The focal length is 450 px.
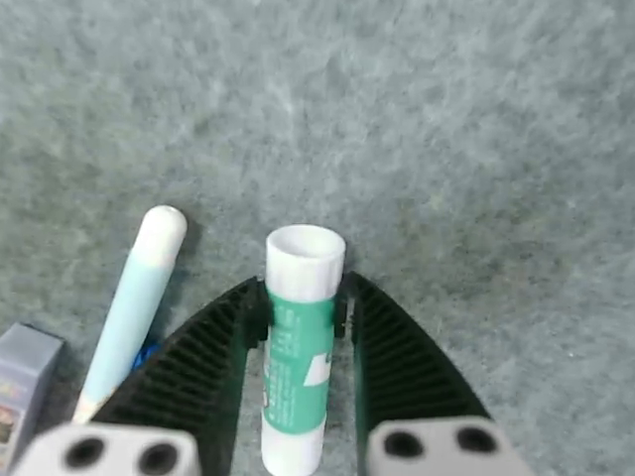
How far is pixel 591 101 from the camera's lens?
104mm

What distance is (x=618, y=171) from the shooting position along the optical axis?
0.11 meters

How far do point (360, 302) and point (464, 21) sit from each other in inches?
2.72

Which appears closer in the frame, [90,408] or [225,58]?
[225,58]

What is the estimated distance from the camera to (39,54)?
103 mm

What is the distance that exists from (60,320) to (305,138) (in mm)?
94

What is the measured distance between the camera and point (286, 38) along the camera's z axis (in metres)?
0.10

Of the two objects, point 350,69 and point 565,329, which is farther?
point 565,329

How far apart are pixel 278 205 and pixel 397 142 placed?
0.03 metres

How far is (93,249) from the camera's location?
0.411 feet

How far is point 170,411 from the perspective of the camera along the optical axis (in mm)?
86

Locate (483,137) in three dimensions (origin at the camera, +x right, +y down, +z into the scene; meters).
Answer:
(0.041, -0.023, 0.108)

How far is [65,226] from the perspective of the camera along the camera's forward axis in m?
0.12

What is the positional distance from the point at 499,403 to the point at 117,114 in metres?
0.14

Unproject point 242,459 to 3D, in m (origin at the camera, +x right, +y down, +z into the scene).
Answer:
(-0.025, 0.081, 0.162)

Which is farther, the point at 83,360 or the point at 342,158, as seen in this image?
the point at 83,360

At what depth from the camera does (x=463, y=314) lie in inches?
5.13

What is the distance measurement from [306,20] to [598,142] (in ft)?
0.24

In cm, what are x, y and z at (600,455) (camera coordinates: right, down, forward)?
(9.9, 7.6, 15.3)

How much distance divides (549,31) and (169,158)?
92 millimetres

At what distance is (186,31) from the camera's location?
0.328 ft
